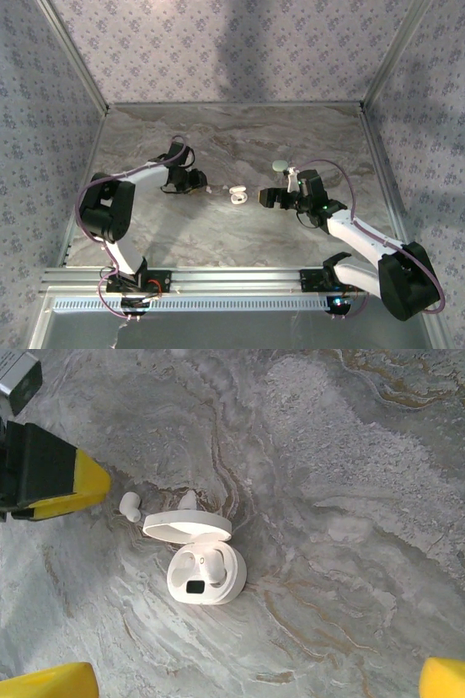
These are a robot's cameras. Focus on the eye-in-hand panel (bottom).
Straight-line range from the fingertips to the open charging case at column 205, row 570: 11 cm.
